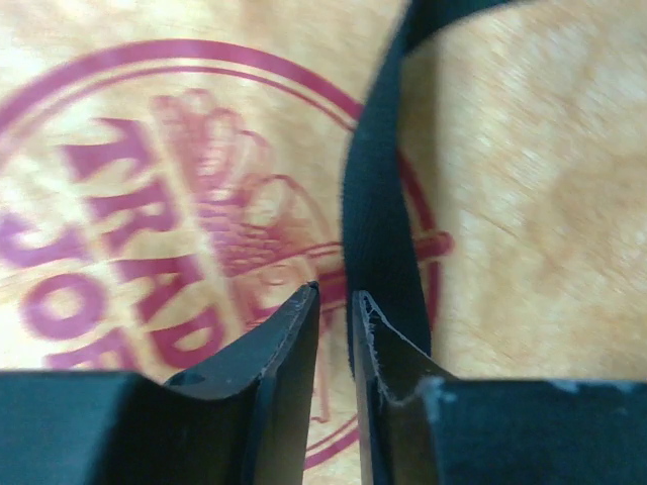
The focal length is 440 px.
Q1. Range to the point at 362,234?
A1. 5.7 in

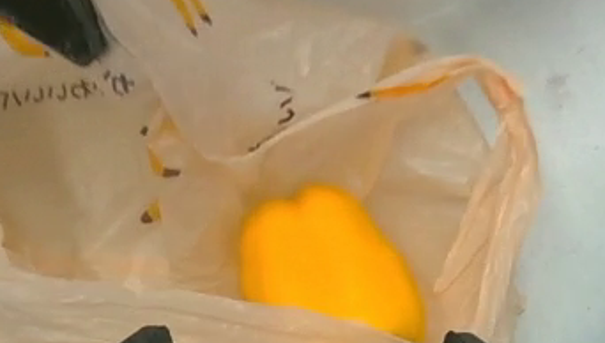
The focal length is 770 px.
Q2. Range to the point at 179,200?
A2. 13.0 in

